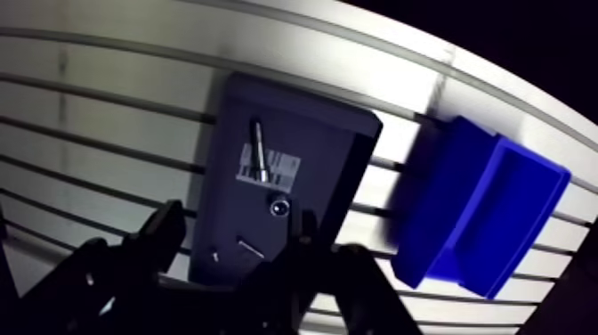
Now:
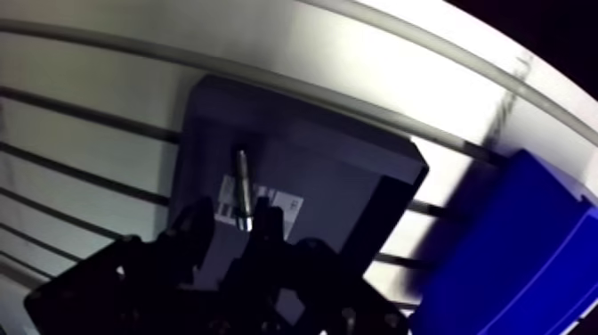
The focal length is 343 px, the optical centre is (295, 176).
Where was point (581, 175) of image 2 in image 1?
[516, 135]
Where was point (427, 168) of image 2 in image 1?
[381, 124]
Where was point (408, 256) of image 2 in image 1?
[383, 206]
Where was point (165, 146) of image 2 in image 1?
[202, 126]
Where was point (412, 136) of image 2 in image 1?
[374, 110]
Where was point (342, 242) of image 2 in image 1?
[331, 192]
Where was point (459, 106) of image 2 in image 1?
[405, 87]
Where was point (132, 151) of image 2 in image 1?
[176, 131]
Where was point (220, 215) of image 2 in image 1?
[240, 175]
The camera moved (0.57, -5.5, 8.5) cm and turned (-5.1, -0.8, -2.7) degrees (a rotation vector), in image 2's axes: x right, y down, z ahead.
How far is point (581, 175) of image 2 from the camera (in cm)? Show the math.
Same point in image 1: (516, 135)
Lens distortion: too large to triangulate
Depth by eye ≈ 20.0 cm
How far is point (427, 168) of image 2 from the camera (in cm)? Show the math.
Same point in image 1: (381, 124)
Lens distortion: too large to triangulate
Depth by eye ≈ 16.6 cm
